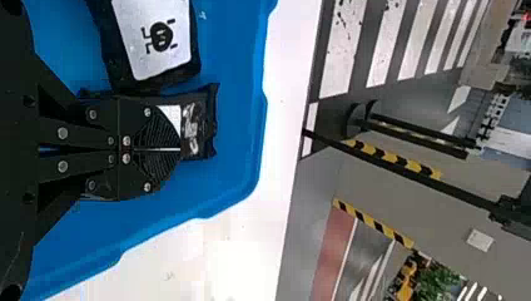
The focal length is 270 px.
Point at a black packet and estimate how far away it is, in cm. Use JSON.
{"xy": [148, 48], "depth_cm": 21.4}
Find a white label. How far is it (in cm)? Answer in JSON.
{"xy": [153, 21], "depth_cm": 20.4}
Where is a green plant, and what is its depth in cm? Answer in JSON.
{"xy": [437, 279], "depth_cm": 876.2}
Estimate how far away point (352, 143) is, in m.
2.466
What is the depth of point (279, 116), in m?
0.427
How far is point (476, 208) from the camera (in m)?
1.884
